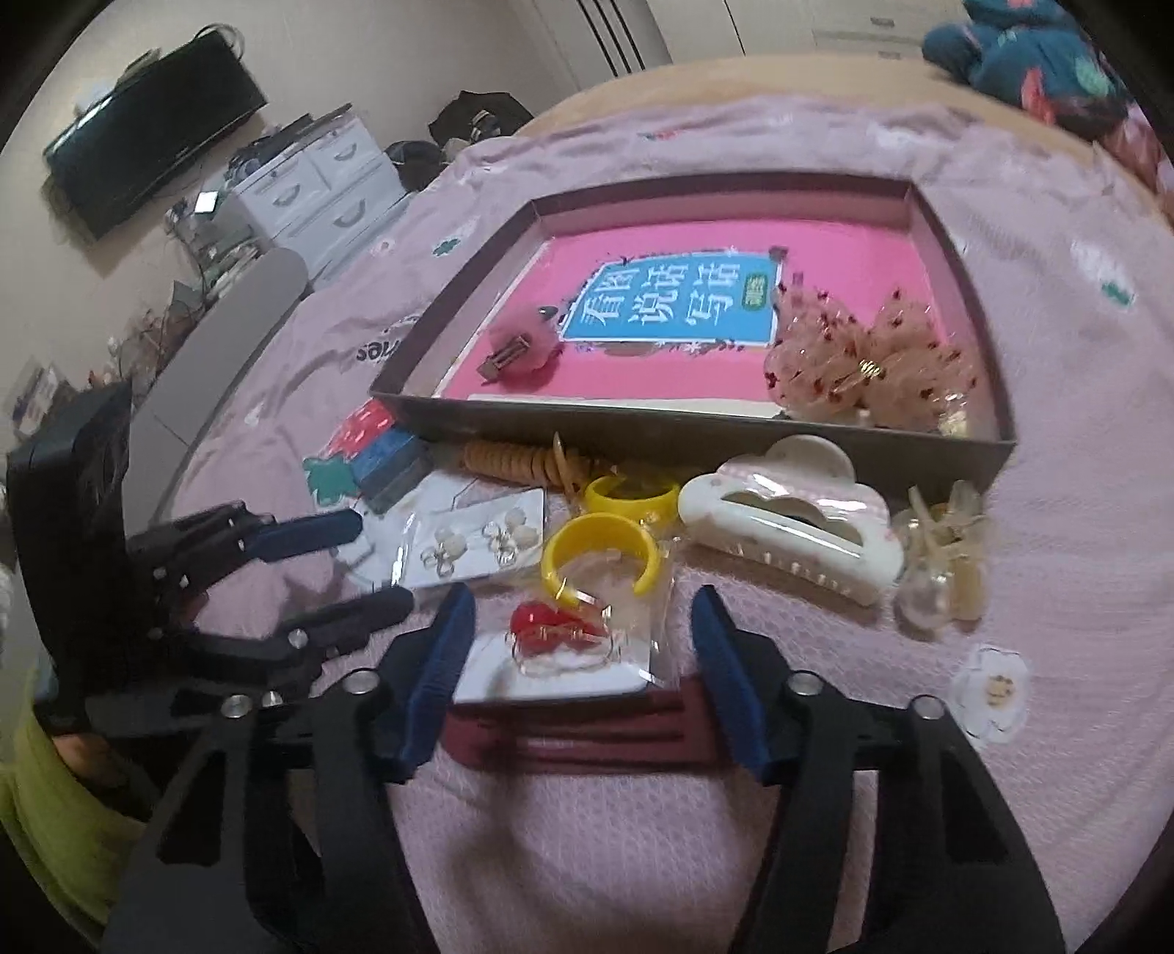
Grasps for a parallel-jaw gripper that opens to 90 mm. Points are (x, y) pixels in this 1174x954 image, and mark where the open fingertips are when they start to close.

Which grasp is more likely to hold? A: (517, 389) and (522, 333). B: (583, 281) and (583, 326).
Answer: A

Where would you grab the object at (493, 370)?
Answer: [[488, 395], [583, 313]]

